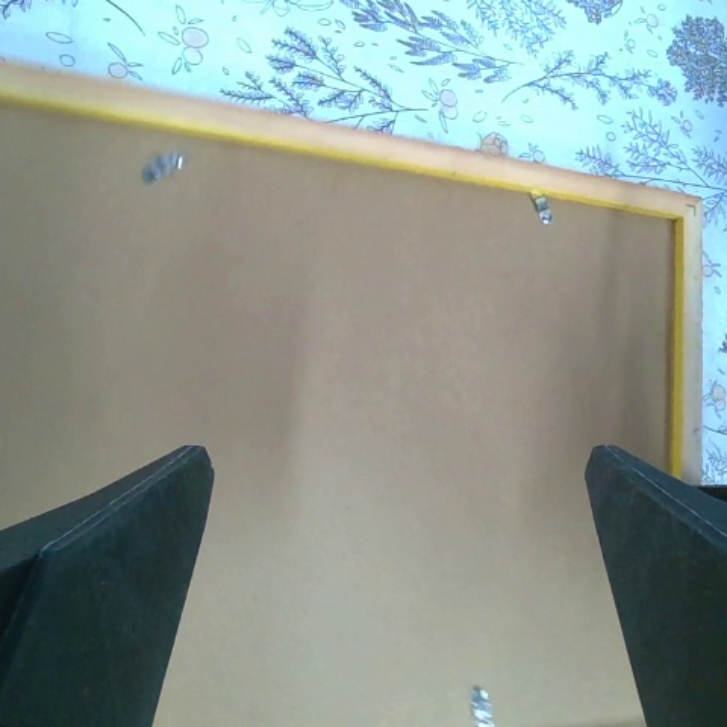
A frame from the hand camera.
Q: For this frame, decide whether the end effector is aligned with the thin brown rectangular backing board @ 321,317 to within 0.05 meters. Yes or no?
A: No.
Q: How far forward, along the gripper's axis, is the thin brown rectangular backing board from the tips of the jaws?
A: Close to 0.157 meters.
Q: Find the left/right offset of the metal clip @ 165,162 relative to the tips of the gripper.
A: Probably 0.119 meters to the left.
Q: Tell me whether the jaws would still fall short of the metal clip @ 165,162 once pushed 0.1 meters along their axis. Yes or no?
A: Yes.
